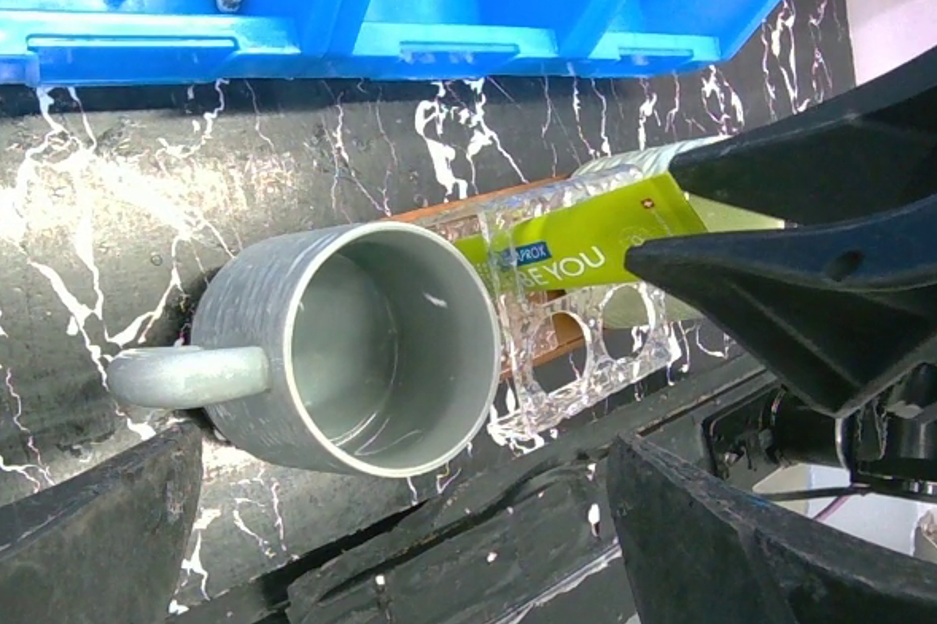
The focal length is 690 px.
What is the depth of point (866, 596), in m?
0.065
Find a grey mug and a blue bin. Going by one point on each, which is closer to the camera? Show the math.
Grey mug: at (338, 363), depth ≈ 31.9 cm
Blue bin: at (38, 29), depth ≈ 22.9 cm
Compare the depths: 22.9 < 31.9
Closer: blue bin
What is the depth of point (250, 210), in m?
0.328
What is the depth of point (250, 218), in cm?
32.8
